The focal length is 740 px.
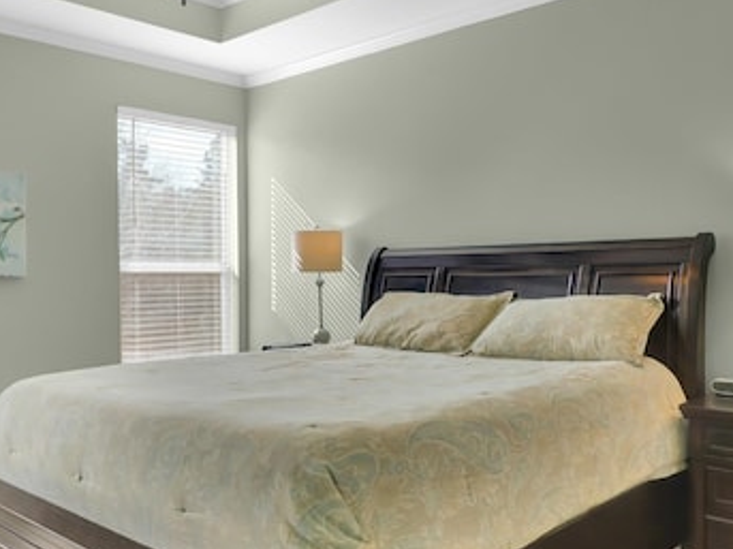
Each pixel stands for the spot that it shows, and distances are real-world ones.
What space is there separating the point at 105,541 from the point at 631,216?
2.64 m

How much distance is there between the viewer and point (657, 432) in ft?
9.01

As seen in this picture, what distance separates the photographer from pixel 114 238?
17.0 feet

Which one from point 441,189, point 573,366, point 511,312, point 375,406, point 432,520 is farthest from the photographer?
point 441,189

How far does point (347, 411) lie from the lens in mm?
2101

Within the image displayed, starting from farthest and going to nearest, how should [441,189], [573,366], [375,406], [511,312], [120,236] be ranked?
[120,236], [441,189], [511,312], [573,366], [375,406]

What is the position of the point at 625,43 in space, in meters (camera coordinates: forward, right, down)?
(3.54, 1.28, -1.14)

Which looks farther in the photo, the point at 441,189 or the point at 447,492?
the point at 441,189

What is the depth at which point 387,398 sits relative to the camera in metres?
2.33

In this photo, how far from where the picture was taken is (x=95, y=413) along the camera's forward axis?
2.41m

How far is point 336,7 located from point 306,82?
116cm

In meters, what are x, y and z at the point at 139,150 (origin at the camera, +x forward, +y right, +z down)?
(5.38, -1.54, -0.85)

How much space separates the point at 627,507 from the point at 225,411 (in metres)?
1.48

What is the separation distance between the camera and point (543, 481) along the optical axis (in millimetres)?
2155

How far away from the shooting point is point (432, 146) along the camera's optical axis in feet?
14.7

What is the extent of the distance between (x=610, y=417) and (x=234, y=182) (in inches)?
158

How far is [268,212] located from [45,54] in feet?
5.67

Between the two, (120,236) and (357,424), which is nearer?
(357,424)

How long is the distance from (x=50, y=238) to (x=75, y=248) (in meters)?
0.17

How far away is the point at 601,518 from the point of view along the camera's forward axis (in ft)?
7.94

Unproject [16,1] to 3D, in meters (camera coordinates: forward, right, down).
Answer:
(4.36, -1.89, -1.49)

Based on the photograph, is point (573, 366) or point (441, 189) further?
point (441, 189)

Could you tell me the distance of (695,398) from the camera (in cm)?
296
